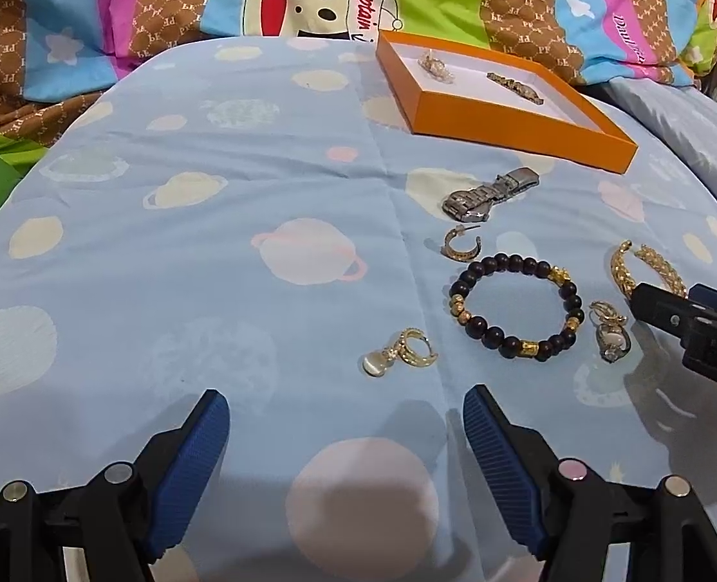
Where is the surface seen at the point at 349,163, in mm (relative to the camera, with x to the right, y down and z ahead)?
(-5, -74, 222)

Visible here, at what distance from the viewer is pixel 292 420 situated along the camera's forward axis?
124 mm

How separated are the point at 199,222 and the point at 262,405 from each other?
0.10 metres

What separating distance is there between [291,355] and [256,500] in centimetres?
5.3

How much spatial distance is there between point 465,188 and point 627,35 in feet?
2.23

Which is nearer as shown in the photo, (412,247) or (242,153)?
(412,247)

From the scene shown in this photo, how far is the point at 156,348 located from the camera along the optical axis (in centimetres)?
13.2

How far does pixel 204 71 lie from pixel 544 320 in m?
0.34

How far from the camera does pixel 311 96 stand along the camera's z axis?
0.924 ft

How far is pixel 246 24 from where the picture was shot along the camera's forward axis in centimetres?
40.8

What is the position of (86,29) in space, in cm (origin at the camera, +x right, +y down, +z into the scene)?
(-37.2, -36.2, 36.0)

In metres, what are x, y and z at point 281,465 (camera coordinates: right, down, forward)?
(-0.023, 0.054, 0.113)

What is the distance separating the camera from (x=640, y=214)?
243mm

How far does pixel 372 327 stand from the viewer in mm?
152

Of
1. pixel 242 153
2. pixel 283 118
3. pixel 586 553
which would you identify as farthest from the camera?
pixel 283 118

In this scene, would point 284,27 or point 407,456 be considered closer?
point 407,456

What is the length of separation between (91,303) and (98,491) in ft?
0.34

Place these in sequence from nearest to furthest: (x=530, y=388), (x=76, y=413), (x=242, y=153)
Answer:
1. (x=76, y=413)
2. (x=530, y=388)
3. (x=242, y=153)

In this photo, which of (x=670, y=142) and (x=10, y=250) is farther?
(x=670, y=142)

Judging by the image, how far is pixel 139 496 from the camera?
6.6cm

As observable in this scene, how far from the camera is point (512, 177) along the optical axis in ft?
0.74

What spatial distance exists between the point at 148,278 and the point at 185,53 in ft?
1.09

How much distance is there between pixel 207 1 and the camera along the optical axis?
38.8cm
